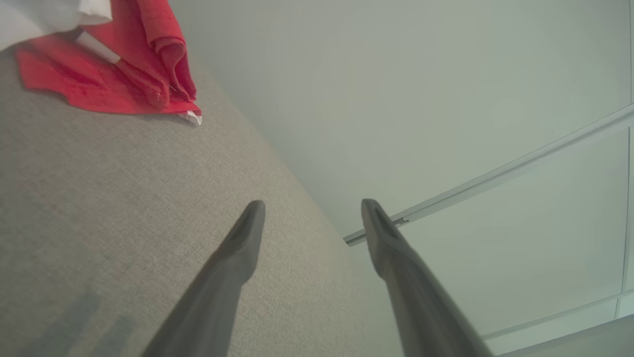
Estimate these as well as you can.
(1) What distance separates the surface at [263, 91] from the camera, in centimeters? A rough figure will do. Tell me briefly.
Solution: Seen from the camera, the surface at [263, 91] lies at a depth of 67cm.
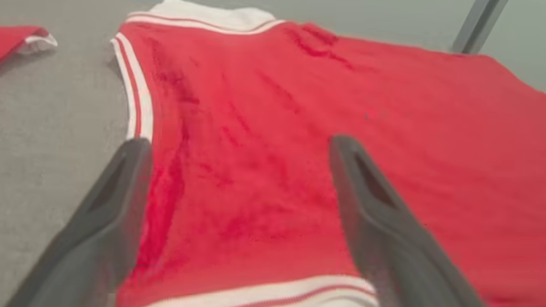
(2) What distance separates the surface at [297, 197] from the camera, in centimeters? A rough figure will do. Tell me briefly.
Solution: Seen from the camera, the surface at [297, 197] lies at a depth of 24cm.
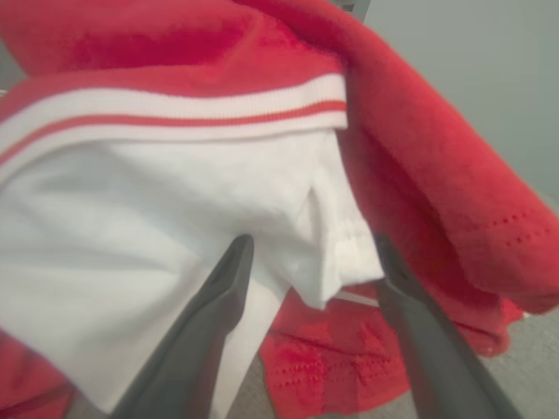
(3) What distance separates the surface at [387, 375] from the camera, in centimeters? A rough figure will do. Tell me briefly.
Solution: Seen from the camera, the surface at [387, 375] lies at a depth of 10cm.
